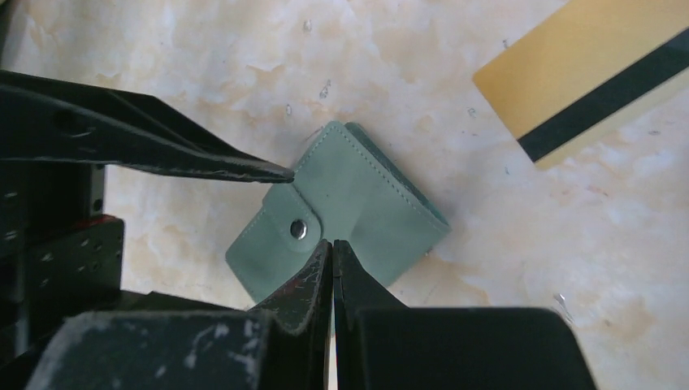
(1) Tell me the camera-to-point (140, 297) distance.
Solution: 177 mm.
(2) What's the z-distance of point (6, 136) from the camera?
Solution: 94 mm.
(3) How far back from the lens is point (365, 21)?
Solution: 182 mm.
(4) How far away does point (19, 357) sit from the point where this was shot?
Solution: 129 mm.
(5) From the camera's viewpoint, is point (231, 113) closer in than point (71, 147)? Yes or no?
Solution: No.
